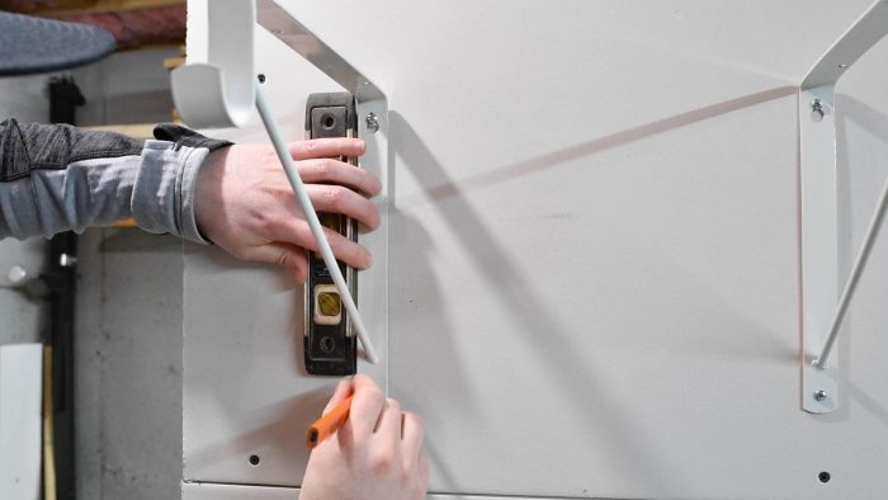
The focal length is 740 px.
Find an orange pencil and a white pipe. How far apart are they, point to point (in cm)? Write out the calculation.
Orange pencil: pixel (327, 424), depth ≈ 61.0 cm
White pipe: pixel (315, 226), depth ≈ 62.9 cm
Gap in the image plane ≈ 16.3 cm
Depth gap = 62.9 − 61.0 = 1.9 cm
Distance = √(gap in the image plane² + depth gap²) = √(16.3² + 1.9²) = 16.4 cm
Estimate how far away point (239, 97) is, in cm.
52.8
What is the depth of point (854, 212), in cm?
70.3
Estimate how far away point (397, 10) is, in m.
0.774
